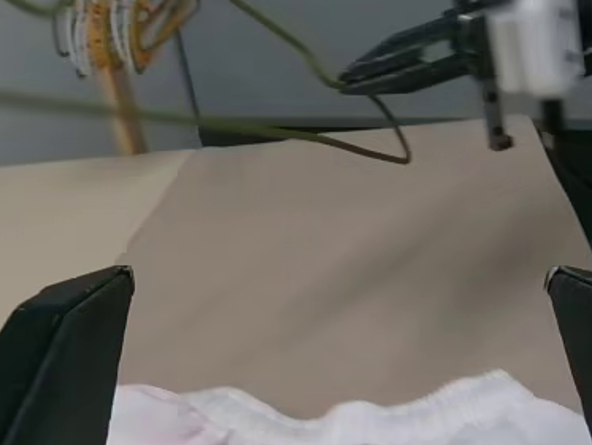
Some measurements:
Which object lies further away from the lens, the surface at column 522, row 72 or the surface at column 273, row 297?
the surface at column 273, row 297

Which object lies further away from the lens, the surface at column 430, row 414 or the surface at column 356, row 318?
the surface at column 356, row 318

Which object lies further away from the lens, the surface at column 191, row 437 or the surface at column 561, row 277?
the surface at column 191, row 437

